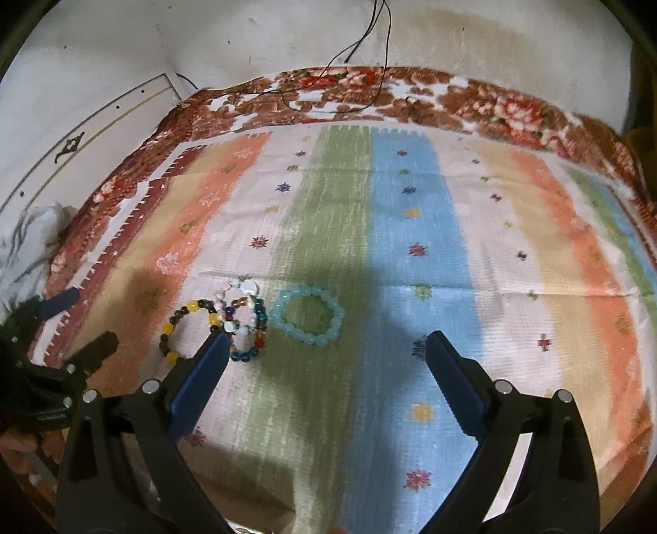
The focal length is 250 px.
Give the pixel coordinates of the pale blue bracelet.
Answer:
[308, 314]

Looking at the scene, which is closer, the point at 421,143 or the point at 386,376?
the point at 386,376

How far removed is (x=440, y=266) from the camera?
0.260 meters

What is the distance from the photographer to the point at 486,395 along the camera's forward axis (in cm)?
6.2

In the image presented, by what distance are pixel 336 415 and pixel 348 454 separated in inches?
1.45

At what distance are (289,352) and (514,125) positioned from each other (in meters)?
0.817

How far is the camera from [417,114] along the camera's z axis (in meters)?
0.547

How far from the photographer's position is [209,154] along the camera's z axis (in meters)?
0.506

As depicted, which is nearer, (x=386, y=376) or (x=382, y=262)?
(x=386, y=376)

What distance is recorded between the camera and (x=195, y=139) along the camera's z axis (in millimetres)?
588

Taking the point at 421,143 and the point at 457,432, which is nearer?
the point at 457,432

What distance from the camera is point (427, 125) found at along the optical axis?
19.69 inches

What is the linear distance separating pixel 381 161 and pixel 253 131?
34.7cm

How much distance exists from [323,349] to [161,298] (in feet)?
0.704

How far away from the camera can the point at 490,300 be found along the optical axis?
0.225 metres

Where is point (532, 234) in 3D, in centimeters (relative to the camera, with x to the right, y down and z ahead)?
(29.2, -4.4, 27.2)

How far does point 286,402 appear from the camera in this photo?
0.625 feet

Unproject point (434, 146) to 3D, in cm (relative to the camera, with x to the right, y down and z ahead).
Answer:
(21.2, -23.9, 43.2)
